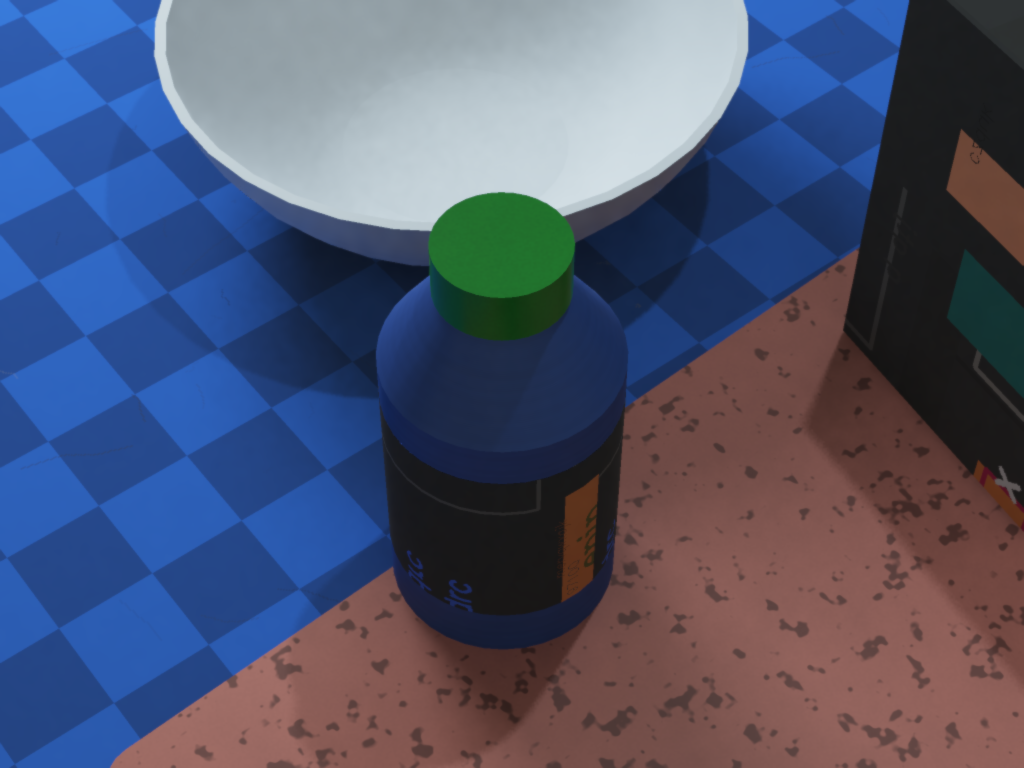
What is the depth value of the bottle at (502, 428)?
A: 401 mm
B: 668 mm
A: 401 mm
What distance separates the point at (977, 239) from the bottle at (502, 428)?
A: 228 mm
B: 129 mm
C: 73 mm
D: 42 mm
B: 129 mm
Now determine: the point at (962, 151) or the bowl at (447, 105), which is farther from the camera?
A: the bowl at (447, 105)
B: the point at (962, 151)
A: the bowl at (447, 105)
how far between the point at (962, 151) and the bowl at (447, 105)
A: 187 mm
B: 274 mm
A: 187 mm
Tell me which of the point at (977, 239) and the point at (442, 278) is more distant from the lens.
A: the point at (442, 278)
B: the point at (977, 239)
B: the point at (977, 239)
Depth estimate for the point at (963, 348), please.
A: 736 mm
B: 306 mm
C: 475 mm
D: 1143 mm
C: 475 mm
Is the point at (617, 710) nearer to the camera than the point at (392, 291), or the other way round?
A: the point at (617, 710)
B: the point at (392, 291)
A: the point at (617, 710)
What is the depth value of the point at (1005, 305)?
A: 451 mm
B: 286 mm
A: 451 mm
